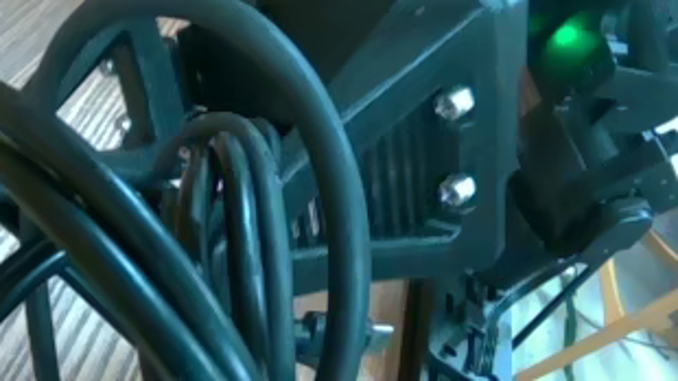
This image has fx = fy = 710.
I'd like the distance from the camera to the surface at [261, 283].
8.6 cm.
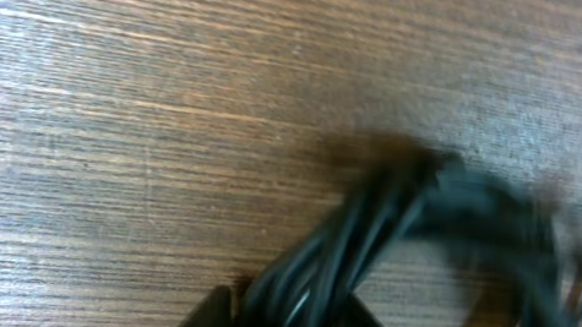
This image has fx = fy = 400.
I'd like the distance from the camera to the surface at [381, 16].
9.6 cm.
